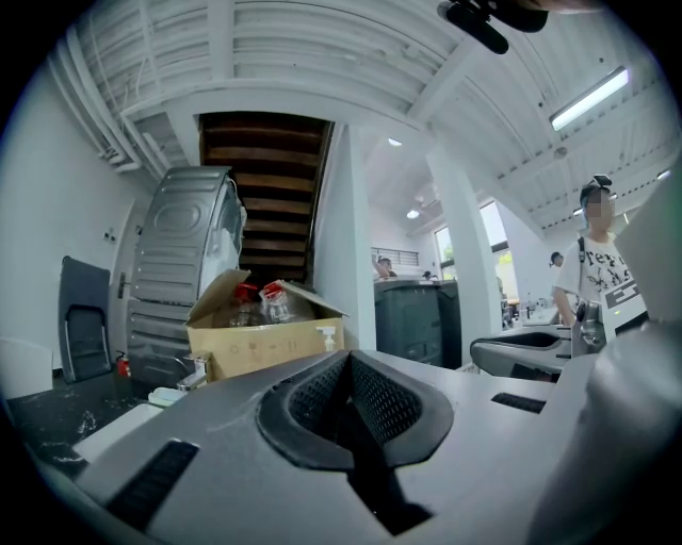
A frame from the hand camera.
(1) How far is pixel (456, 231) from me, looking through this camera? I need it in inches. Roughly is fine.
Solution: 43 in
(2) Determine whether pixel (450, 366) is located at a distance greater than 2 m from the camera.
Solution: no
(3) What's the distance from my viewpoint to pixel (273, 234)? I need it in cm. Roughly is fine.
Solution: 190 cm
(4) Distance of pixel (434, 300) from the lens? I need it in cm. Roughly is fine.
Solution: 109 cm
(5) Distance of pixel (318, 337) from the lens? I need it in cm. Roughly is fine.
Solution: 47 cm
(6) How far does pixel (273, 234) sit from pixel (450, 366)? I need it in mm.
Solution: 2292 mm
